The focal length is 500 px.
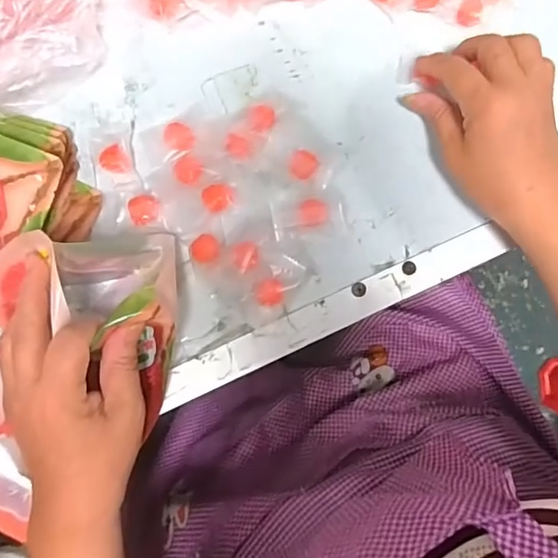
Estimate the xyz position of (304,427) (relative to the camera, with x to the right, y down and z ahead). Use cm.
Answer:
(2.2, 11.8, 42.4)

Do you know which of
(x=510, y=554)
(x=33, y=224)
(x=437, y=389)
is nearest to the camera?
(x=510, y=554)

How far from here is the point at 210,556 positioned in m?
0.379

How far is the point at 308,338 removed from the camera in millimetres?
355

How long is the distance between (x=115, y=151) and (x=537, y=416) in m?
0.379

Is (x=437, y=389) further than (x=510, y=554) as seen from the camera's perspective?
Yes

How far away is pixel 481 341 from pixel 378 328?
0.083m

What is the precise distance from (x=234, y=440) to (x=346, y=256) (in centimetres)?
21.2

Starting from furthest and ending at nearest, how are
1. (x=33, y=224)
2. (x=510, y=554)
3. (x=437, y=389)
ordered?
(x=437, y=389) → (x=33, y=224) → (x=510, y=554)

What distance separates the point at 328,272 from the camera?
35.8cm

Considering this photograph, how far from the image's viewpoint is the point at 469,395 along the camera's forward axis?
408mm

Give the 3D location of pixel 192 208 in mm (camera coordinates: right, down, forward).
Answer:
(-61, -51, 361)

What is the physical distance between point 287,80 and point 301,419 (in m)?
0.272

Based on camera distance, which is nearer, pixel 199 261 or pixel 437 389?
pixel 199 261

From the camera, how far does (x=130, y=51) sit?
36.3 centimetres

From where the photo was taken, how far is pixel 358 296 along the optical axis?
1.166 feet

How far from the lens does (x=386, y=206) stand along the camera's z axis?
0.357 m

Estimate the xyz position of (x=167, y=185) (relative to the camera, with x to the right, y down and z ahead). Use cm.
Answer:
(-7.8, -6.6, 35.2)

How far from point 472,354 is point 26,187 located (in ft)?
1.143

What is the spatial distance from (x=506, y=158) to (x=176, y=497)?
0.373m

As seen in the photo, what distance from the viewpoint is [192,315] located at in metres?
0.359

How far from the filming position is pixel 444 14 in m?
0.353

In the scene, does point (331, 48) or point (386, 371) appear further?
point (386, 371)
